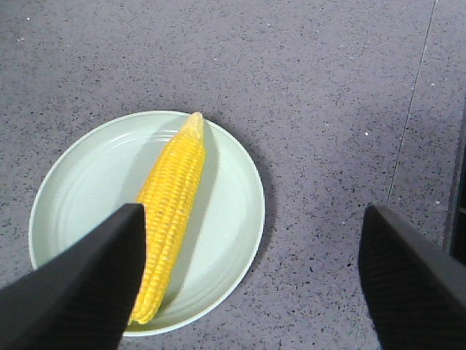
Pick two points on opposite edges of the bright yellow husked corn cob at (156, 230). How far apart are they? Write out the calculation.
True size ≈ 17.4 cm
Opposite edges: (132, 320), (189, 116)
Apparent size = √((189 - 132)² + (320 - 116)²) = 212 px
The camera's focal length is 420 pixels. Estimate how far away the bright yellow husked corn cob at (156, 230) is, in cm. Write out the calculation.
Distance from the camera = focal length · true size / apparent size = 420 · 17.4 / 212 = 34.5 cm
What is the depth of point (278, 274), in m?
0.36
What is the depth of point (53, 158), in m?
0.41
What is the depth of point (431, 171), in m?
0.42
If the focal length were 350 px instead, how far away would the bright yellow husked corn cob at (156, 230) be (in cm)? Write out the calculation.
Distance from the camera = focal length · true size / apparent size = 350 · 17.4 / 212 = 28.7 cm
